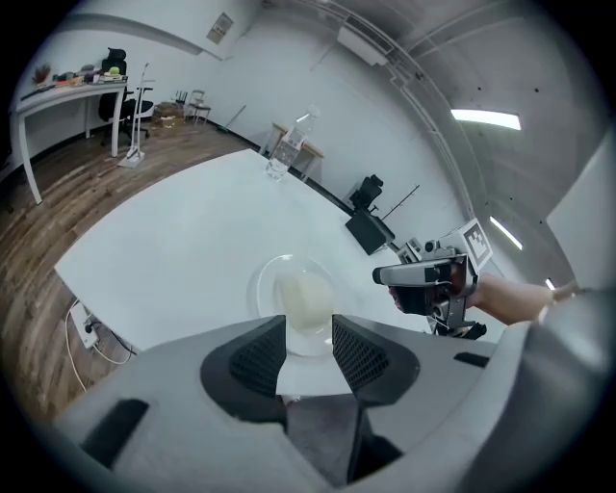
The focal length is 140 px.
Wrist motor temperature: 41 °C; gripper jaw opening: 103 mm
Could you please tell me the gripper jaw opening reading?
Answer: The gripper jaw opening reads 103 mm.
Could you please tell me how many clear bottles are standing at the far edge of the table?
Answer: There is one clear bottle.
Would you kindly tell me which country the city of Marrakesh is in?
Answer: Morocco
Does the camera see the spot at pixel column 346, row 164 from a shorter distance than the plate at pixel column 271, row 280? (yes/no)
Answer: no
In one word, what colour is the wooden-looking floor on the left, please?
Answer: Brown
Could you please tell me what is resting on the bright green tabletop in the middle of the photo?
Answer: The tabletop is actually white.
